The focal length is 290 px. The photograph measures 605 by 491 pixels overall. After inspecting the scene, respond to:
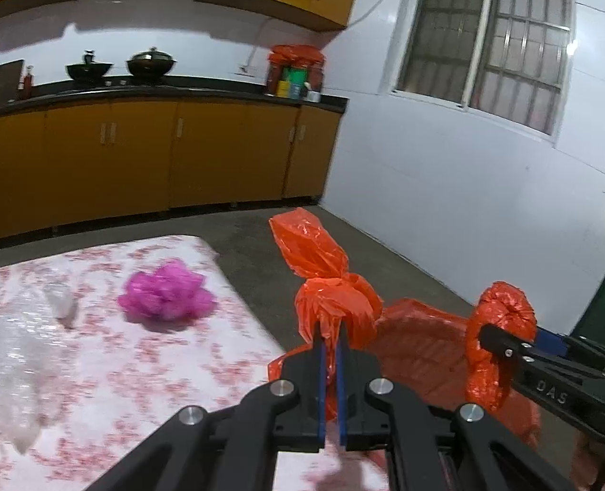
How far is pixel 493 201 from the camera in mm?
1229

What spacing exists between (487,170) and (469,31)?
3.333ft

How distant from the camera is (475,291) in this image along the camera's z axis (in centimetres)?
136.3

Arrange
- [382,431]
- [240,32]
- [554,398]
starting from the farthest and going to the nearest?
1. [240,32]
2. [554,398]
3. [382,431]

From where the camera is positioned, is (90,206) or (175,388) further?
(90,206)

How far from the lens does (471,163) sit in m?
1.30

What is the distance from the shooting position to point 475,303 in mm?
1366

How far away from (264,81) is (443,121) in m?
1.44

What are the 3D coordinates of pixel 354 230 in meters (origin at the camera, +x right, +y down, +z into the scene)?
(0.353, -0.103, 1.989)

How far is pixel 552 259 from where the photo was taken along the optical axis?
99.6 centimetres

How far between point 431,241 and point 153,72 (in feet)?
6.29

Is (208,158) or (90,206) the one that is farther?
(208,158)

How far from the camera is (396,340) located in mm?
398

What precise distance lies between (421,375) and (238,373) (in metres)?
0.32

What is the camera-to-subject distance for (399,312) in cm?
38.8

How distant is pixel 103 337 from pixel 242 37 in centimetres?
228.7

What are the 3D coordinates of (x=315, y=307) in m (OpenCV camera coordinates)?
(0.006, 0.029, 0.134)

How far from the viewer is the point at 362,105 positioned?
1834 mm

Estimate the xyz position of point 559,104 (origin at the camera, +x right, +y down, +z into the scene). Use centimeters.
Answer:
(134.0, -79.5, 96.3)

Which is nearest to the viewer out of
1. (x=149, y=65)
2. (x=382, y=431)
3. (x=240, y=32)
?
(x=382, y=431)

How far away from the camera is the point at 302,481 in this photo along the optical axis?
0.17 m

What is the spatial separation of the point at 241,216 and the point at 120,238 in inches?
30.79
